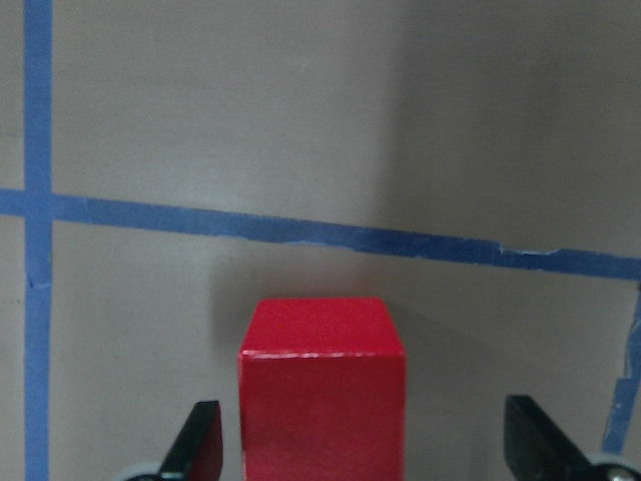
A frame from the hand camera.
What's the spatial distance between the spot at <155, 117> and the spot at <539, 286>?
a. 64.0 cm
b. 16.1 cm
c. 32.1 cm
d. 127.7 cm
b.
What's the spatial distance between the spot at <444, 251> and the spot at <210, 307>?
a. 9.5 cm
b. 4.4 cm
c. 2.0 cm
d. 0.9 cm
a.
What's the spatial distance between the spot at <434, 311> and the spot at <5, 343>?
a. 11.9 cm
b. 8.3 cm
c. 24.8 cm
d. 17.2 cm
d.
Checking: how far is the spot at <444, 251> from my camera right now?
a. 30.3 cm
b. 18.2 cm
b.
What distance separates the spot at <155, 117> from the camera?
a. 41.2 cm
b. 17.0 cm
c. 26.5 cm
b.
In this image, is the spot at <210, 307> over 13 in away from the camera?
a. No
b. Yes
a.
